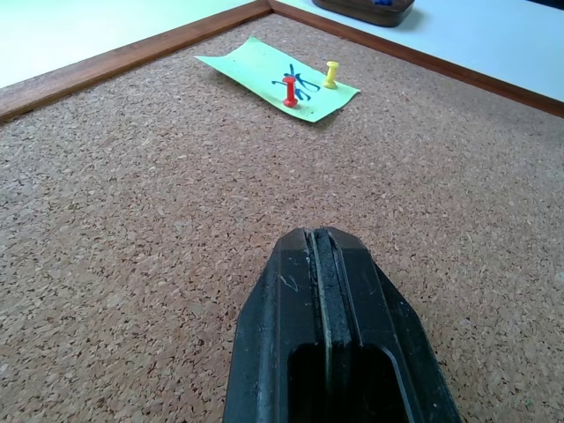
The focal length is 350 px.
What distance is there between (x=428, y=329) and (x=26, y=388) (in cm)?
10.2

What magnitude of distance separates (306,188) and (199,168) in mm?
41

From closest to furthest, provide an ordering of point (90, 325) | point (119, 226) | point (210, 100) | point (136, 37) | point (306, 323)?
1. point (306, 323)
2. point (90, 325)
3. point (119, 226)
4. point (210, 100)
5. point (136, 37)

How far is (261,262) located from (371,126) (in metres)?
0.097

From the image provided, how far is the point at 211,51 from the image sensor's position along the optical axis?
20.0 cm

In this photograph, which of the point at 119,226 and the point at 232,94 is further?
the point at 232,94

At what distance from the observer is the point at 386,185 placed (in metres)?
0.140

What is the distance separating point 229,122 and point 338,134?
5.0 cm

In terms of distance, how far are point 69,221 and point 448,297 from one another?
12.1 cm

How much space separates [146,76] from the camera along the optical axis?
170mm

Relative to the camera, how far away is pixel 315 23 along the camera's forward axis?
0.245m

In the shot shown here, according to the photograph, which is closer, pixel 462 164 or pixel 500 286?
pixel 500 286

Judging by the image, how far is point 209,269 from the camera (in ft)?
0.337

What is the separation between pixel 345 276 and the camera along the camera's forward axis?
70 mm

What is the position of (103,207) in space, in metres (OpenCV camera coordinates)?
(-0.059, -0.003, 0.112)

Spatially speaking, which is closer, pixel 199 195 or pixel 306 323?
pixel 306 323

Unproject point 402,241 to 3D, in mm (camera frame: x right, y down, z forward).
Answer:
(41, 9, 121)

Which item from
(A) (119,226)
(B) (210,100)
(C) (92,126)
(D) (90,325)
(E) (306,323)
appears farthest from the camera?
(B) (210,100)

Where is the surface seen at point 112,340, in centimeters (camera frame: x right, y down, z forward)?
(-4.3, 3.1, 8.6)

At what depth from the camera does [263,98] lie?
169 mm

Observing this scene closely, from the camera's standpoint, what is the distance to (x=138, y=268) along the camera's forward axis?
0.100 metres

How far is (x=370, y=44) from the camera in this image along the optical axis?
0.234 metres

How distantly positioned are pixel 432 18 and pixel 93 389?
35.0 centimetres
